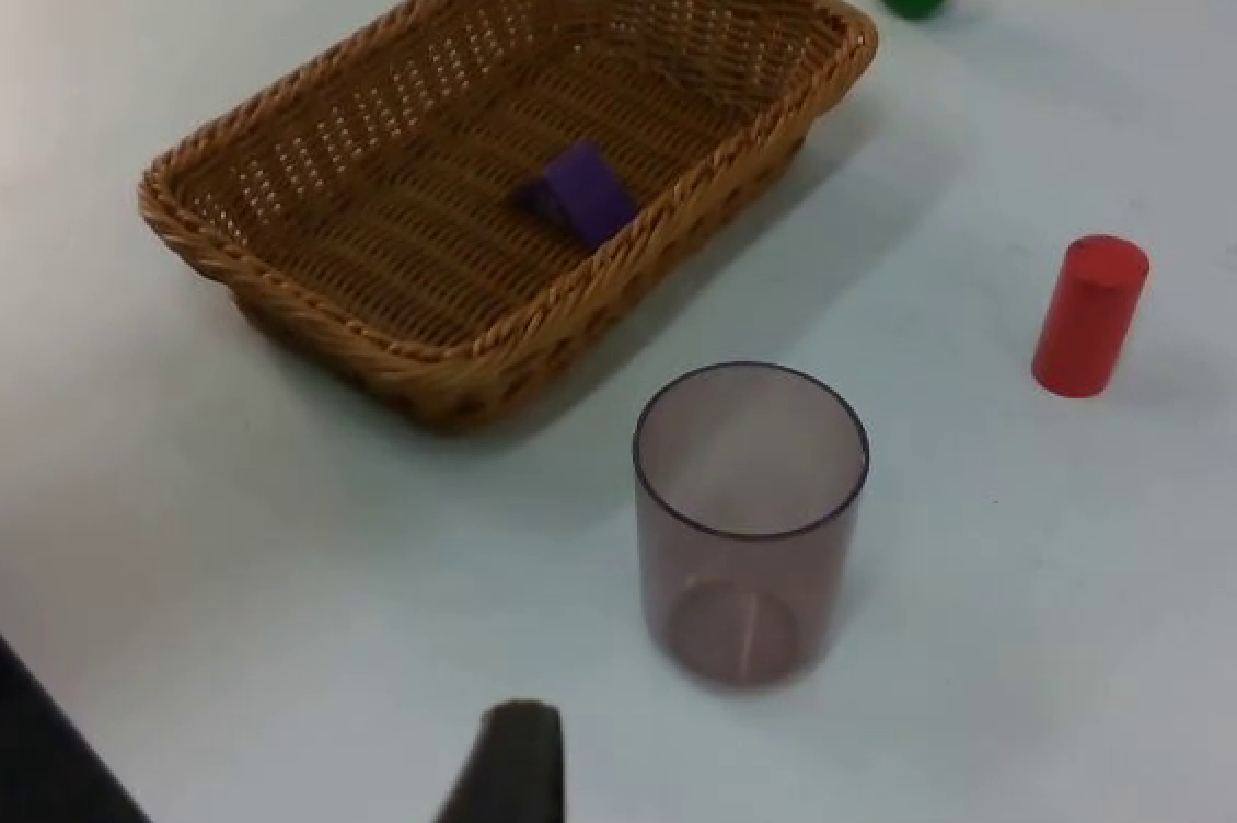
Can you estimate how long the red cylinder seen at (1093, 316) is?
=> 6.4 cm
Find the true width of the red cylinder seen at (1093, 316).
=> 3.0 cm
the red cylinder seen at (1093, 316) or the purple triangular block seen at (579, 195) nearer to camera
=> the red cylinder
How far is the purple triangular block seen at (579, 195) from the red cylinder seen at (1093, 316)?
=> 21.2 cm
